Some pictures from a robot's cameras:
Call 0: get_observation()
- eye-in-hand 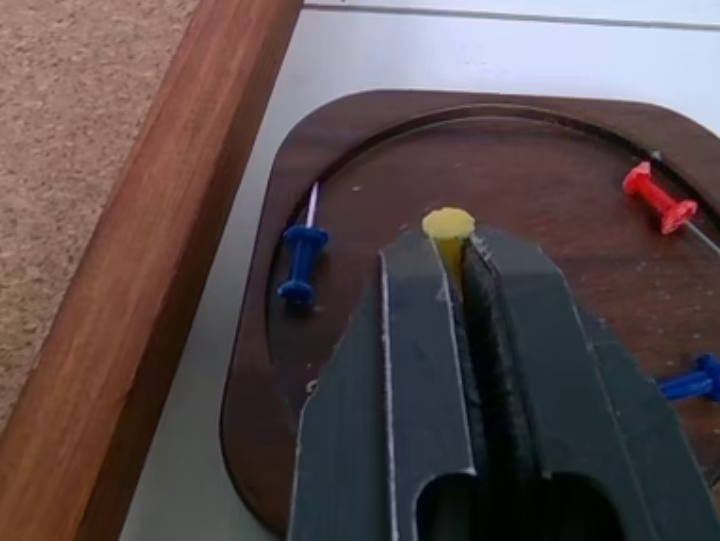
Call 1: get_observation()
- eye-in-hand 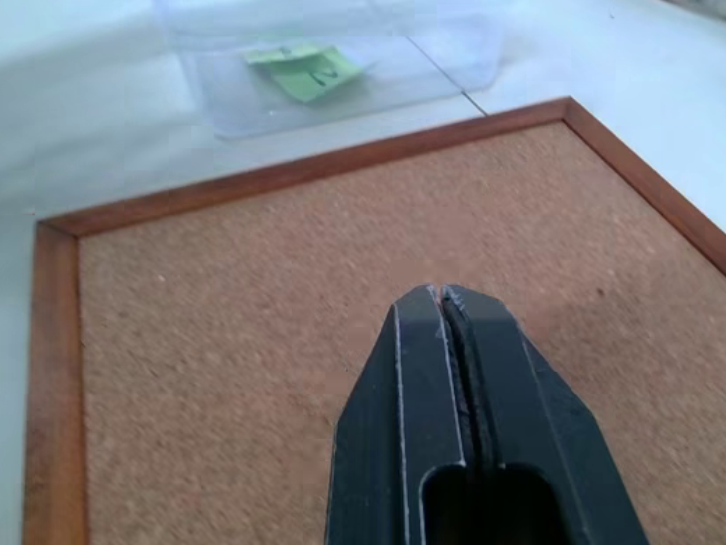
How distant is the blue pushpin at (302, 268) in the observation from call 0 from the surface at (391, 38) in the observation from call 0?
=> 7.2 cm.
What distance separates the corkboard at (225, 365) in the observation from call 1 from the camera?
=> 21.0 cm.
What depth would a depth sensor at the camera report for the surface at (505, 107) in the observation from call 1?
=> 33.5 cm.
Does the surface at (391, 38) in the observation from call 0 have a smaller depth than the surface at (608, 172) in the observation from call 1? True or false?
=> True.
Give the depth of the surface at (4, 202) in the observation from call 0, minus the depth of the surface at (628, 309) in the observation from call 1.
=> -8.1 cm.
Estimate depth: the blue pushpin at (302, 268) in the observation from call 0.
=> 13.1 cm.
